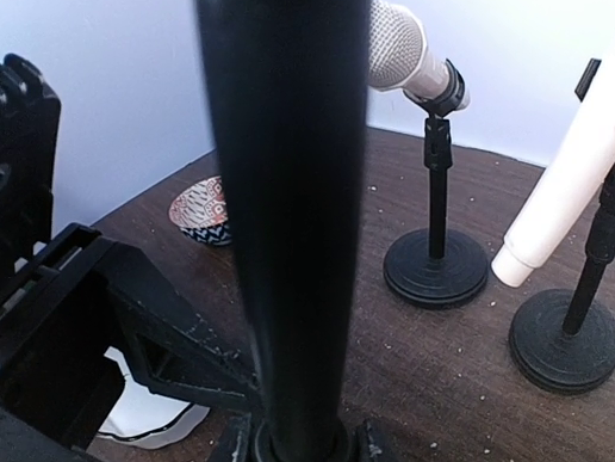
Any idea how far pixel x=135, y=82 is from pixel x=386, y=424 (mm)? 680 millimetres
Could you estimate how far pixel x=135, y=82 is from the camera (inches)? 26.2 inches
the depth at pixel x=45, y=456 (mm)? 76 millimetres
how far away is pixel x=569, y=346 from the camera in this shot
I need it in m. 0.283 metres
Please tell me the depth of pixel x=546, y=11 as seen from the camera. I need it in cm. 43.0 centimetres
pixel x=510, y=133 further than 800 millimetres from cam no
